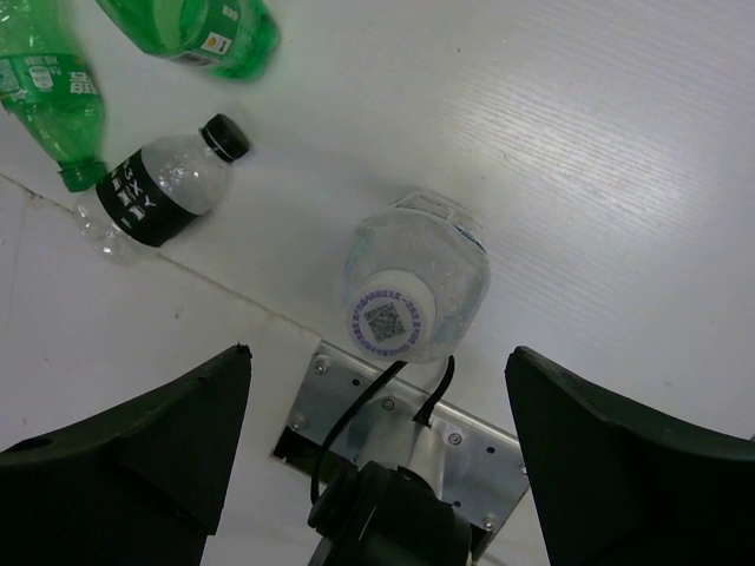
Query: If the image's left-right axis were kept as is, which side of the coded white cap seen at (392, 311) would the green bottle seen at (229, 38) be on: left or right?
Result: left
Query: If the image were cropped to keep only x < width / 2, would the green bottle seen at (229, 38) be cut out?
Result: no
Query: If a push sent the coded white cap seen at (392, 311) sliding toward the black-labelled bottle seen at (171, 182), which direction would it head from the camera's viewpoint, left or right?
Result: left
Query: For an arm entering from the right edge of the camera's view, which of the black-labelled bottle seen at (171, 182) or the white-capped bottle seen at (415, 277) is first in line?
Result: the white-capped bottle
